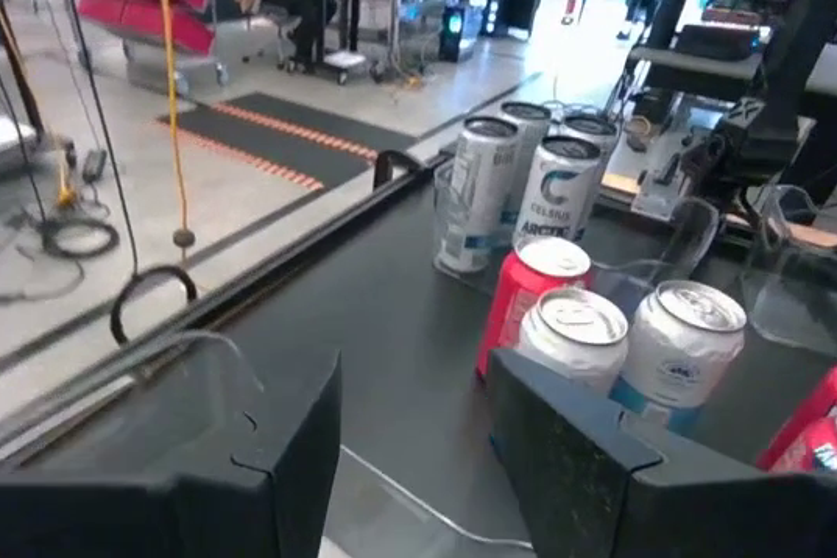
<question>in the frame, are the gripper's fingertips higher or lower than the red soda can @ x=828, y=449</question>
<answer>higher</answer>
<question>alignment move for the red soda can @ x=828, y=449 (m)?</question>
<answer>0.216 m right / 0.106 m down</answer>
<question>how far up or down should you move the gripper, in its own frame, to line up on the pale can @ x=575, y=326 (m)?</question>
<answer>0.070 m down</answer>
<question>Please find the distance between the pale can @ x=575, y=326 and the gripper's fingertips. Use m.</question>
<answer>0.221 m</answer>
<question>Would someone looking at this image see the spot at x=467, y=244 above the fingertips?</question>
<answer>yes</answer>
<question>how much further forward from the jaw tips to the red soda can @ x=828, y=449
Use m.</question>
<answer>0.110 m</answer>
